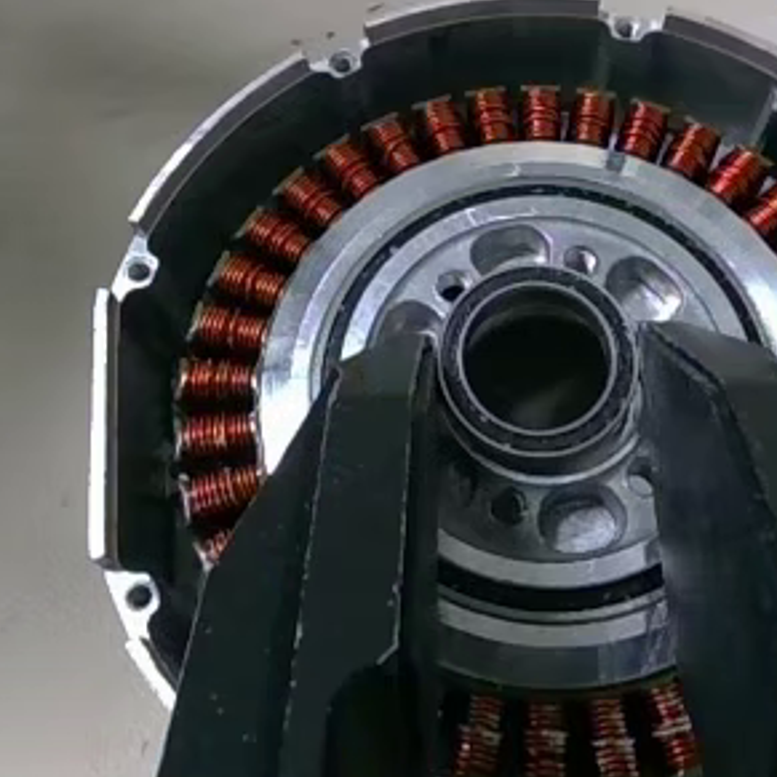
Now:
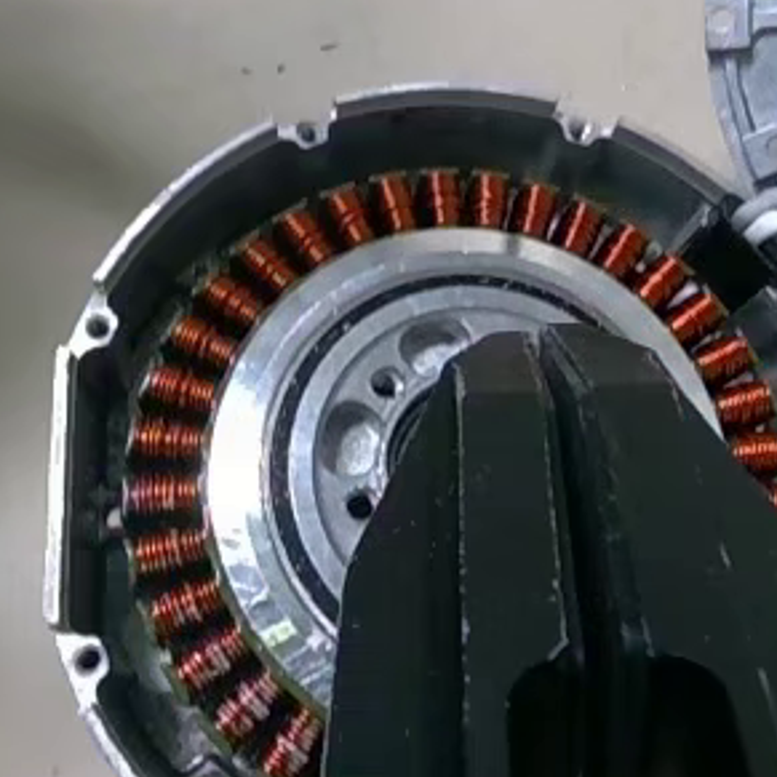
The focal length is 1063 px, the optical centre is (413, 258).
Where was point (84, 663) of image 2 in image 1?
[135, 599]
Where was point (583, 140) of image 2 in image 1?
[633, 37]
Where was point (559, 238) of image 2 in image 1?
[619, 142]
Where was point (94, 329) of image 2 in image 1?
[135, 272]
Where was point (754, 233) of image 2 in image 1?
out of view
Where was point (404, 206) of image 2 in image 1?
[450, 128]
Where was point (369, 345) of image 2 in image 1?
[419, 266]
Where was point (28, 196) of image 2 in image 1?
[90, 176]
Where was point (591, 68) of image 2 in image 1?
out of view
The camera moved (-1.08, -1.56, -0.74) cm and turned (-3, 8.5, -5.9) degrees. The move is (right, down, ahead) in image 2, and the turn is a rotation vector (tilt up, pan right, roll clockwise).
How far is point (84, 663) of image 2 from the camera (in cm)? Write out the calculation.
Match in image 1: (135, 599)
Lens distortion: small
Without the rotation = (135, 599) rotated by (3, -8.5, 5.9) degrees = (-69, 516)
Shift in x = -69 − 84 = -153 px
Pixels from centre = -69 − 413 = -482 px
Depth = (focal length × move right − pixels from centre × move ahead) ÷ shift = (1063 × (-1.08) − (-482) × (-0.74)) ÷ (-153) = (-1148.04 − 356.68) ÷ (-153) = -1504.72 ÷ (-153) = 9.8 cm
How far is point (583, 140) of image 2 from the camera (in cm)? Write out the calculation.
Match in image 1: (633, 37)
Lens distortion: small
Without the rotation = (633, 37) rotated by (3, -8.5, 5.9) degrees = (498, -1)
Shift in y = -1 − 140 = -141 px
Pixels from centre = -1 − 258 = -259 px
Depth = (focal length × move down − pixels from centre × move ahead) ÷ shift = (1063 × (-1.56) − (-259) × (-0.74)) ÷ (-141) = (-1658.28 − 191.66) ÷ (-141) = -1849.94 ÷ (-141) = 13.1 cm
